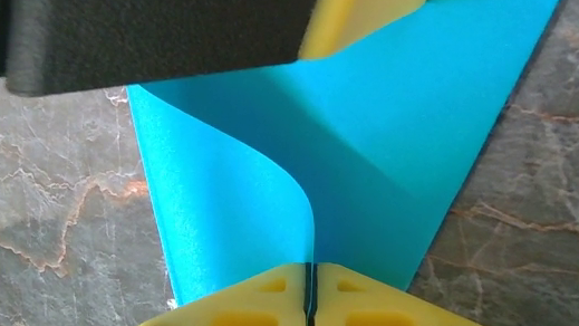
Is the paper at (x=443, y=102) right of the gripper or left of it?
Looks like right.
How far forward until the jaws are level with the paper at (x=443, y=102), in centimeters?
0.7 cm forward.
